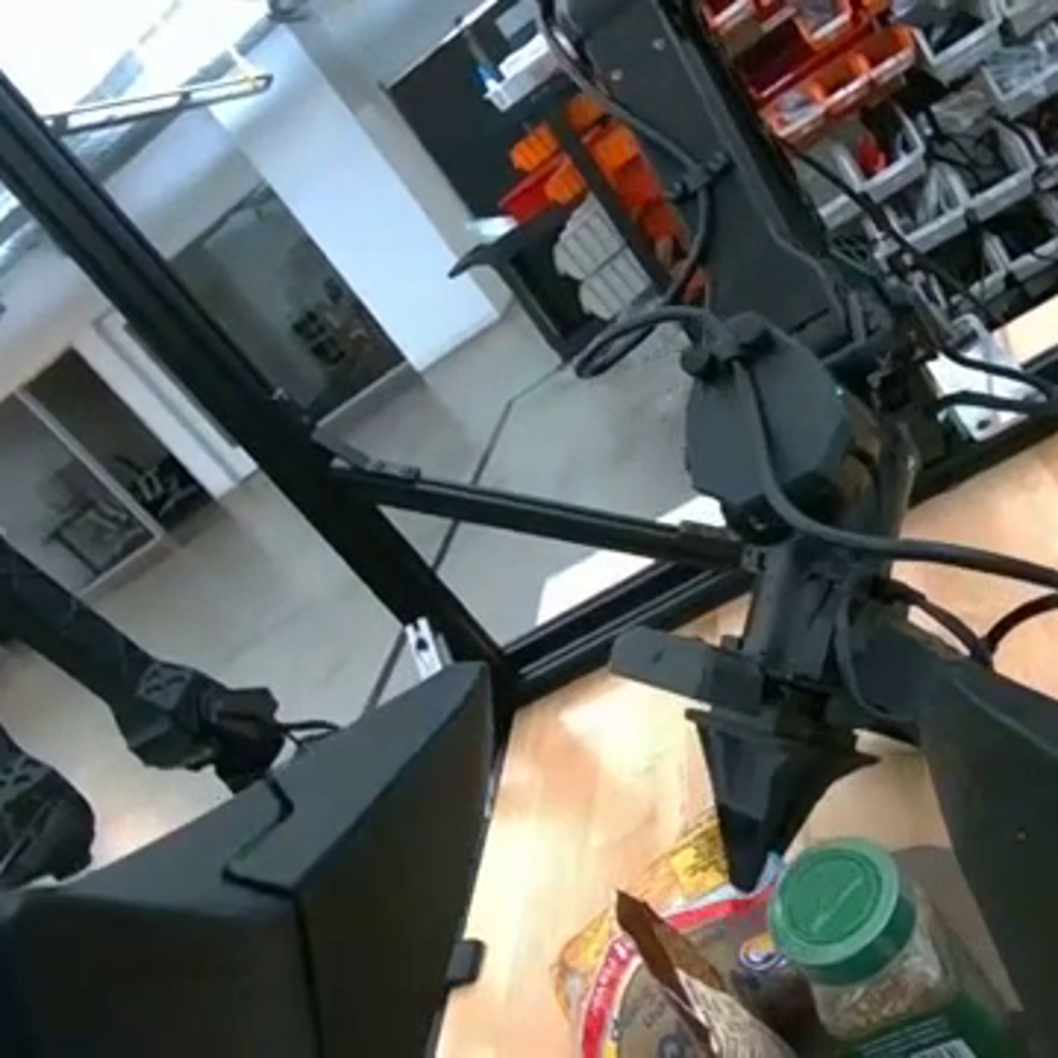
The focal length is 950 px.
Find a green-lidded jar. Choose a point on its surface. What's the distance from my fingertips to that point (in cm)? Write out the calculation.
Where the fingertips would meet: pixel (705, 696), depth: about 10.9 cm
Green-lidded jar: pixel (853, 930), depth: about 27.5 cm
Ahead = object depth - fingertip depth = 27.5 - 10.9 = 16.6 cm
Right of the fingertips: about 5.9 cm
Down from the fingertips: about 9.6 cm
Total distance = sqrt(ahead^2 + right^2 + down^2) = sqrt(16.6^2 + 5.9^2 + 9.6^2) = 20.1 cm
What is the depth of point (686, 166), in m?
0.428
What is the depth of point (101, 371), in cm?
517.1
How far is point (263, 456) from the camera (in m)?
0.642
